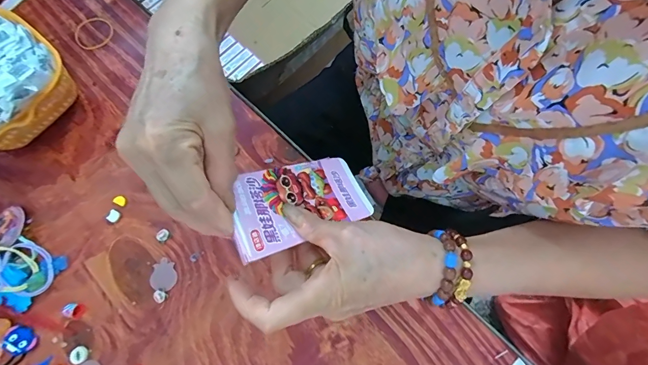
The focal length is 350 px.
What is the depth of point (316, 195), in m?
0.28
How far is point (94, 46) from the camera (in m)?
0.44
